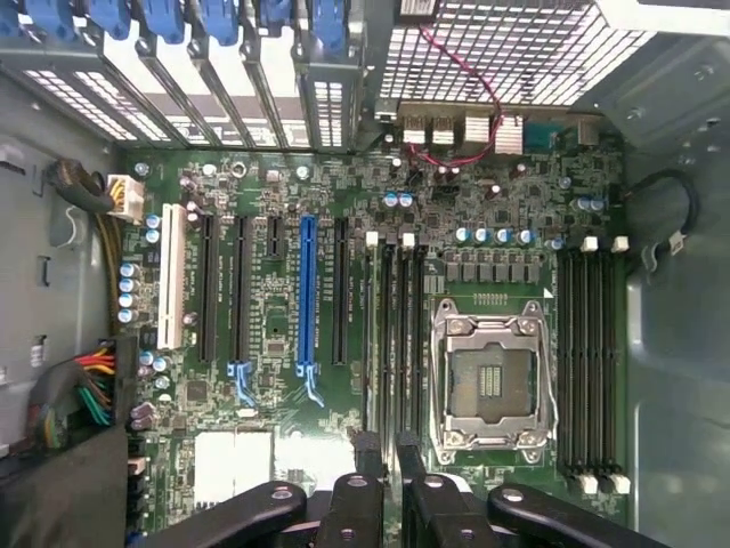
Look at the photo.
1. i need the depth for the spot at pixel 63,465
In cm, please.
19.5 cm
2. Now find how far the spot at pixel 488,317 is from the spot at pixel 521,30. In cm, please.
16.4 cm
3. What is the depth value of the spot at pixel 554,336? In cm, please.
29.3 cm
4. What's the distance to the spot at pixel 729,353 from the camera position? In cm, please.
22.2 cm
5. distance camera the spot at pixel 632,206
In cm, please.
29.1 cm
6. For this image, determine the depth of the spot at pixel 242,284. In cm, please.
27.6 cm
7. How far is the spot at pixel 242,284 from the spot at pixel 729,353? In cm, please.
26.5 cm
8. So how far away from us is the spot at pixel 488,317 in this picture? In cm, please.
28.7 cm
